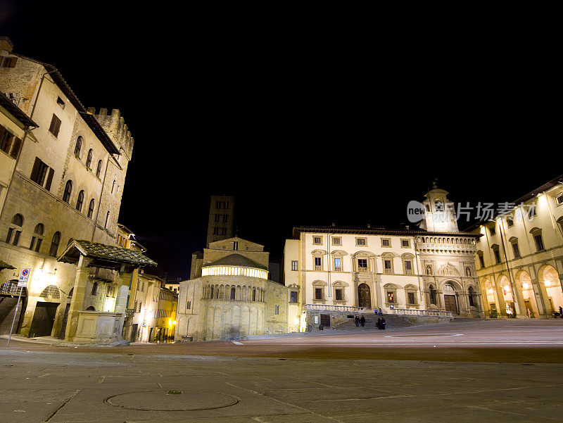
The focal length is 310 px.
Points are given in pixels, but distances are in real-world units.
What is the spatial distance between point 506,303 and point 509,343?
35.9 meters

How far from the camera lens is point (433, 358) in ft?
27.8

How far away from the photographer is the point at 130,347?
519 inches

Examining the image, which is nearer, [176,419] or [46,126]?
[176,419]

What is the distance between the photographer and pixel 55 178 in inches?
782

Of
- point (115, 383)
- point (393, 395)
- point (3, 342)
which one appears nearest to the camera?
point (393, 395)

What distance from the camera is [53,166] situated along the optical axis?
1962 cm

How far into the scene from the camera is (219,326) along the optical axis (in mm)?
41250

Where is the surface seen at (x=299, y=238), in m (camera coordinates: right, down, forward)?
(2.76, 4.11, 48.03)

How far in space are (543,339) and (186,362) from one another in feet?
51.2

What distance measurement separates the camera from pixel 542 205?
36.5 m

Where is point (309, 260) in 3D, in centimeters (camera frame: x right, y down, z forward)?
(389, 689, 4372)

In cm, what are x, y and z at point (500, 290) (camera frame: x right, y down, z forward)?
(3035, 1095, 4341)

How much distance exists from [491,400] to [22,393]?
15.2 ft

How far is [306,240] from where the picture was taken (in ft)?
145

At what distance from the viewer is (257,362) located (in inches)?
303

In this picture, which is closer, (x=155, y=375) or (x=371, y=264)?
(x=155, y=375)

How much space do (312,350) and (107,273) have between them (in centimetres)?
2169

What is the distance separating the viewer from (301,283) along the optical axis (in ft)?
141

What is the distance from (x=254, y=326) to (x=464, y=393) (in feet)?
135

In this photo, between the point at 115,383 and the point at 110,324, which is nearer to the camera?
the point at 115,383

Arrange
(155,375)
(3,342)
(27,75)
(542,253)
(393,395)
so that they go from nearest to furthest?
1. (393,395)
2. (155,375)
3. (3,342)
4. (27,75)
5. (542,253)

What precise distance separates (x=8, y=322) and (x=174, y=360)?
14.7m
